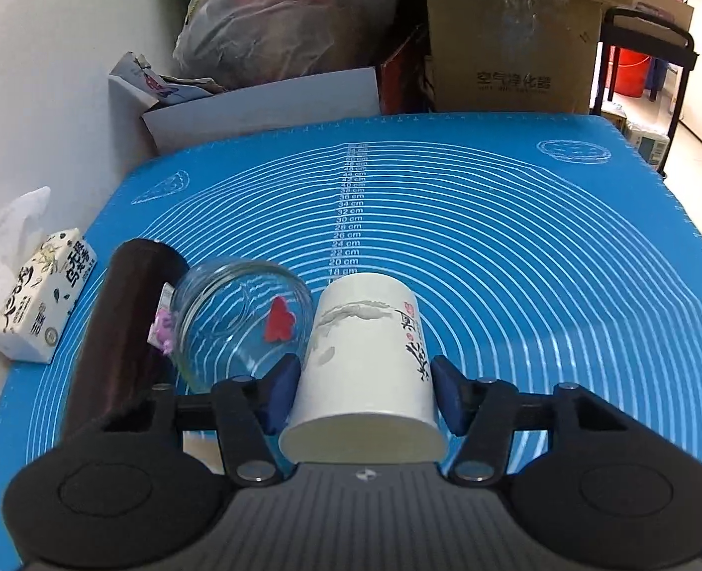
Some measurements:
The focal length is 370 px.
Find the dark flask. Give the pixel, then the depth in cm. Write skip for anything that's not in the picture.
(127, 337), 18.0 cm

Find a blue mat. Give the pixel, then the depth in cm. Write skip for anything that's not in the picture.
(540, 273), 23.3 cm

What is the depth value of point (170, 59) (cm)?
51.9

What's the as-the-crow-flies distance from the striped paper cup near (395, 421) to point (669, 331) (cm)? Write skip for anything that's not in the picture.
skip

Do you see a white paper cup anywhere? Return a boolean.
True

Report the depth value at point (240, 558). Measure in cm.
4.0

